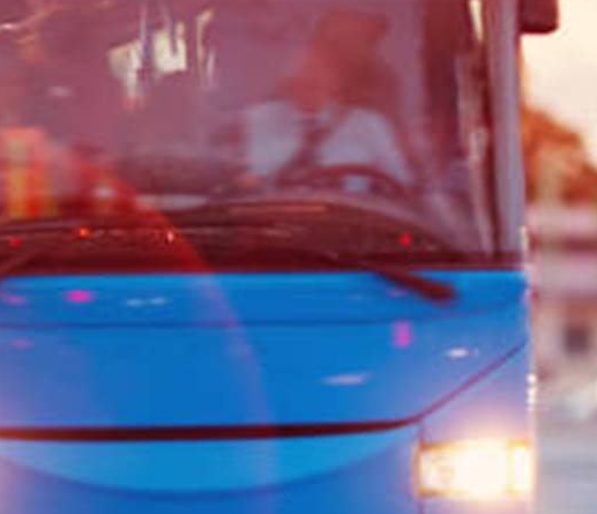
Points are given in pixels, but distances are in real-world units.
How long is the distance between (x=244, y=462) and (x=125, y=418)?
17.7 inches

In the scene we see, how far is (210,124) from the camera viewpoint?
14369 millimetres

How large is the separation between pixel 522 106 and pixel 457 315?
38.6 inches

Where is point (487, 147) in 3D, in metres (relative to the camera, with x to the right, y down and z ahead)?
(0.68, -0.39, 14.66)

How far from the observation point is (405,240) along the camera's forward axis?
47.6 ft

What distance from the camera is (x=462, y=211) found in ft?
47.9

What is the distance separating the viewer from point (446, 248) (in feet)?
47.7

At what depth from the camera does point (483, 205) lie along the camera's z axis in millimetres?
14654

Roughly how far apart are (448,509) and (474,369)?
20.1 inches

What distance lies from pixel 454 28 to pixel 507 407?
1375 millimetres

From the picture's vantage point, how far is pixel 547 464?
53096mm

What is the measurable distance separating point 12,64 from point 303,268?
125 centimetres

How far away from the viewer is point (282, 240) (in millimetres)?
14376

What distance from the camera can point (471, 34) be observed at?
14.7 metres

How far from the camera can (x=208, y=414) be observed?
14323mm

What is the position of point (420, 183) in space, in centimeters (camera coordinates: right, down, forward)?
(44, -26, 1457)

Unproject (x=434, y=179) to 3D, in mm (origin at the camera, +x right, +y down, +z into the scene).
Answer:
(486, -276, 14583)

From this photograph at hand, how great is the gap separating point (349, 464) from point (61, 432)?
3.34ft
